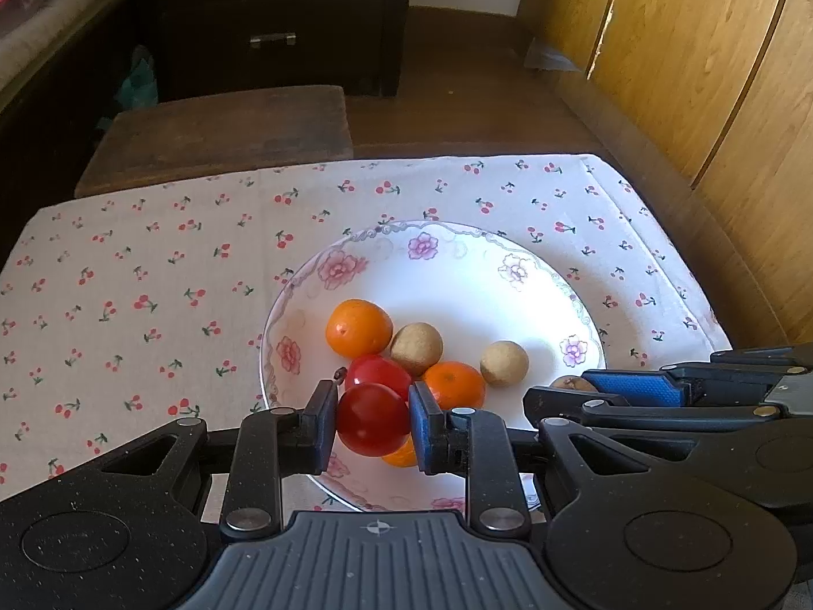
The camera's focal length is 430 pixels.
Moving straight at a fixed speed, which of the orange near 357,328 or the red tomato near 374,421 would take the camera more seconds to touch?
The orange.

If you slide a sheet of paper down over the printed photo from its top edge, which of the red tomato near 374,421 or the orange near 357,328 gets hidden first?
The orange.

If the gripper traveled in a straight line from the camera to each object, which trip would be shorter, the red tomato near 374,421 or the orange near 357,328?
The red tomato.

